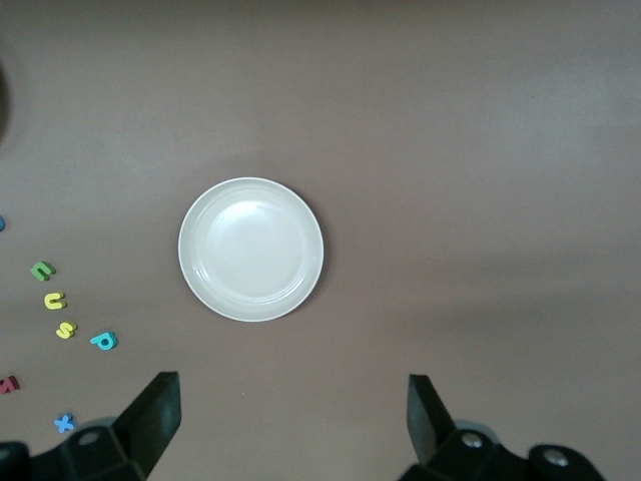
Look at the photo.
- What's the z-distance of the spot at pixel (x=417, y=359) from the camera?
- about 0.563 metres
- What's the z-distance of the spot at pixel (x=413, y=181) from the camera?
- about 0.533 metres
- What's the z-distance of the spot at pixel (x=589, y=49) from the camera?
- about 0.506 metres
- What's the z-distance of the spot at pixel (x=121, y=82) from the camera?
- about 0.527 metres
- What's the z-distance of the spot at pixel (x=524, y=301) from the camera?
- about 0.548 metres
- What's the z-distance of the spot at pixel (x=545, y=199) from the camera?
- about 0.530 metres
